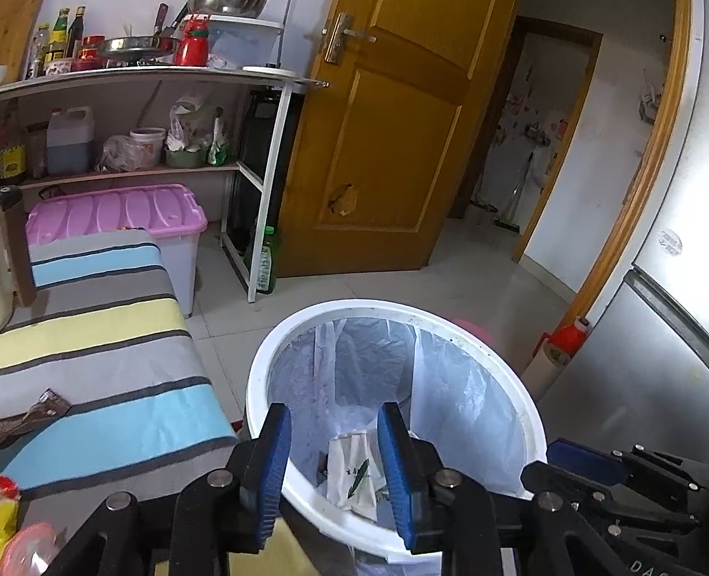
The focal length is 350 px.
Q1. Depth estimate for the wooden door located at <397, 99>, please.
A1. The depth is 1.10 m.

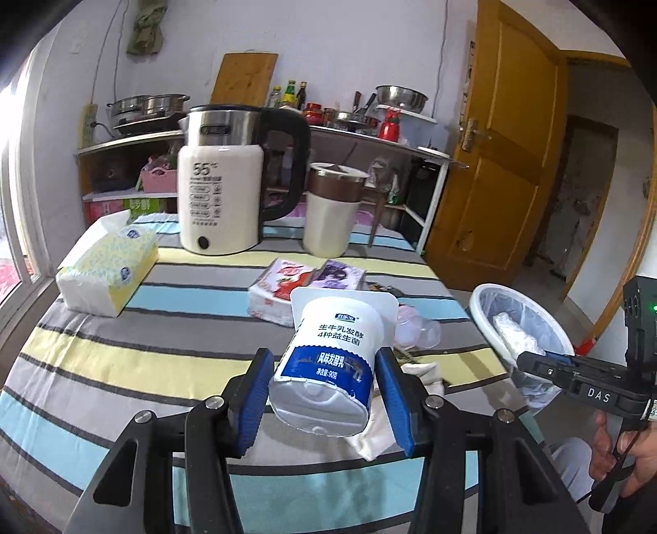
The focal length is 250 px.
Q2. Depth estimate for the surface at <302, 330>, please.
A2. The depth is 0.13 m.

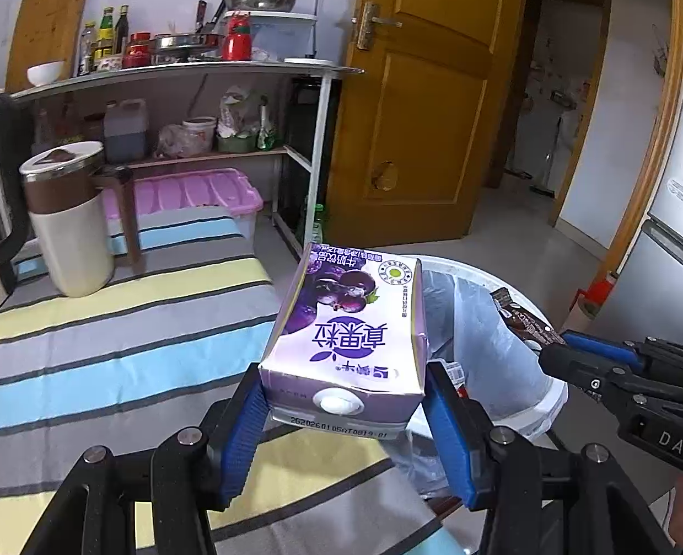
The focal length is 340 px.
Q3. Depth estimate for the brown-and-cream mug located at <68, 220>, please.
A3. The depth is 0.22 m.

